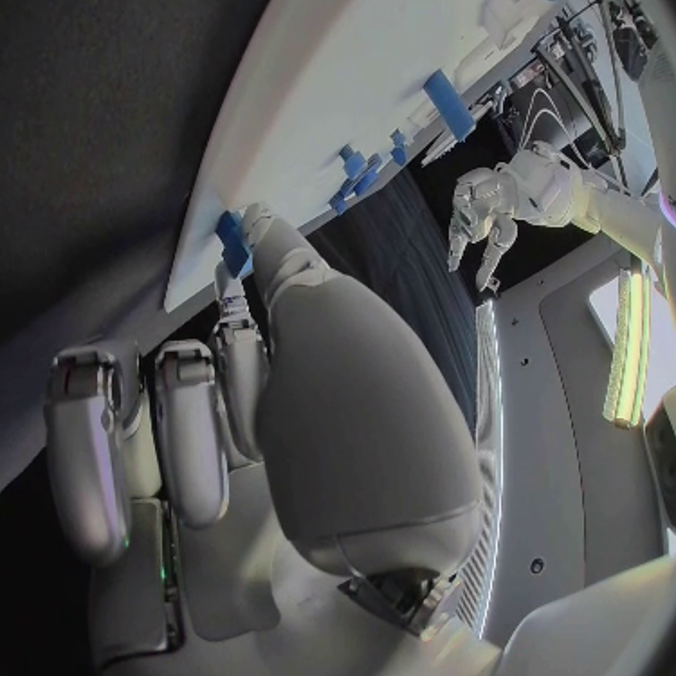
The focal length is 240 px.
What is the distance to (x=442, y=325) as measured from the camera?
1.731 meters

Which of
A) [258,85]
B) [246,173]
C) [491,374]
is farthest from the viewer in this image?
[491,374]

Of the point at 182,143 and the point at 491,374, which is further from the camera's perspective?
the point at 491,374

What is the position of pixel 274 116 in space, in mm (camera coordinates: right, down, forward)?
(-19, -59, 65)

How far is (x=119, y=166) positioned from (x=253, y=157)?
0.163 ft

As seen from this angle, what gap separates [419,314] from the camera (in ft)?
4.733

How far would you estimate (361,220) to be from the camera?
1155mm

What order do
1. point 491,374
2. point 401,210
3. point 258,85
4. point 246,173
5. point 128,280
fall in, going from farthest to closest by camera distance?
1. point 491,374
2. point 401,210
3. point 128,280
4. point 246,173
5. point 258,85

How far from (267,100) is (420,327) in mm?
1447

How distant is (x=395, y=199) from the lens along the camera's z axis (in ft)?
5.597

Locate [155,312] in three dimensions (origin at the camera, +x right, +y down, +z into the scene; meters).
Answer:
(-0.165, -0.017, 0.179)

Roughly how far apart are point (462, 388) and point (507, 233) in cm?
168.4

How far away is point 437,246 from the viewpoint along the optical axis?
7.281 ft

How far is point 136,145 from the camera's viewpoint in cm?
4.9

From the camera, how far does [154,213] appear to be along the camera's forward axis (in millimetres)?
84

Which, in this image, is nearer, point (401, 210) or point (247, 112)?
point (247, 112)

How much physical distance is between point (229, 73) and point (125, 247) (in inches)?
3.25

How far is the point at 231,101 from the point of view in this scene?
0.063 metres

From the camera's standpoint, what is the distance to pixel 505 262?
99.22 inches

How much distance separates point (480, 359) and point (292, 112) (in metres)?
2.774

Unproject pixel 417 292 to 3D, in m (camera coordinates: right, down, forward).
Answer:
(0.506, -0.221, 1.504)

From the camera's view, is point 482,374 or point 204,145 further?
point 482,374

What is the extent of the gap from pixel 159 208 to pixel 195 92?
52 mm
